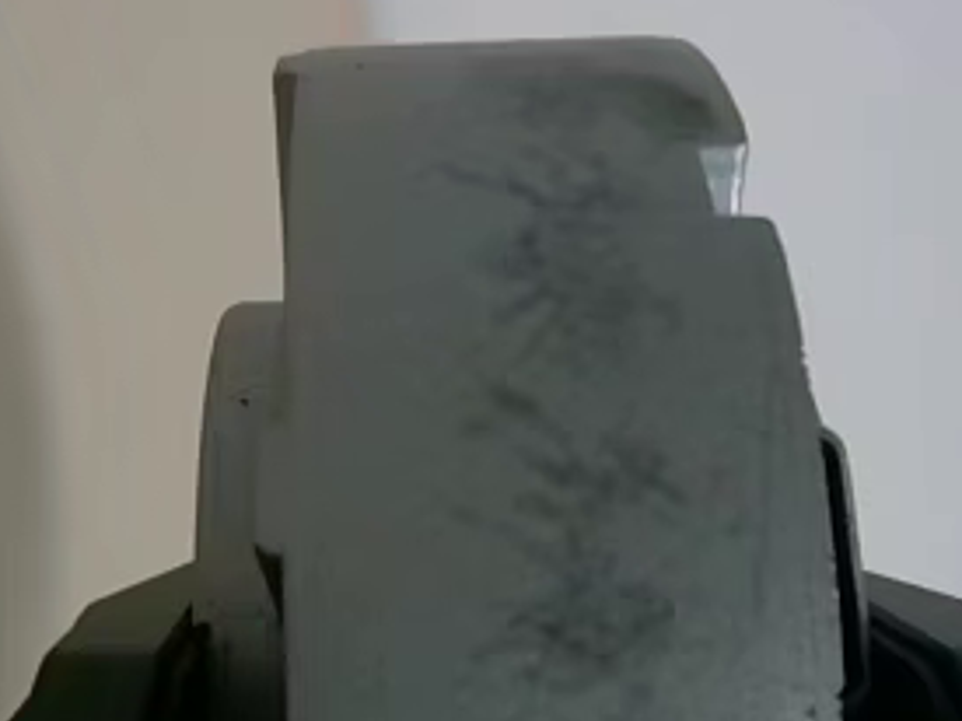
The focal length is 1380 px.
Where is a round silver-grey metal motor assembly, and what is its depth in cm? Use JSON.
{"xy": [522, 565], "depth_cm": 7.0}
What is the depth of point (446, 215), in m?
0.080
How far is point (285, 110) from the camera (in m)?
0.088
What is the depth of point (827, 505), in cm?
7.6
